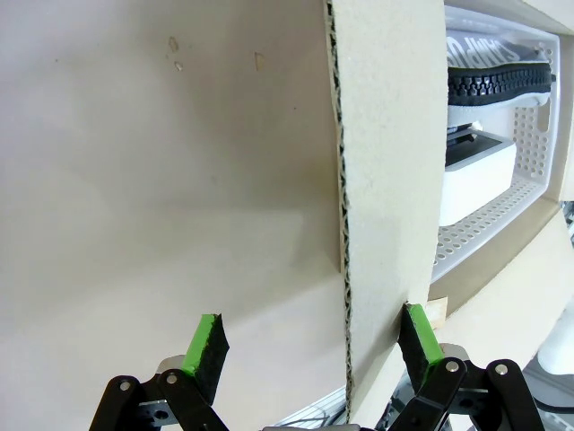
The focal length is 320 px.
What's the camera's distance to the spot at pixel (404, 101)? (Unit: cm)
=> Around 9.6 cm.
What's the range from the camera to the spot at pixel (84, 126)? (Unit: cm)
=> The depth is 15.6 cm.
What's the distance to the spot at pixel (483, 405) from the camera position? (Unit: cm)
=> That's 8.9 cm.
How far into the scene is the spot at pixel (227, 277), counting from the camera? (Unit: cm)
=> 25.0 cm from the camera.
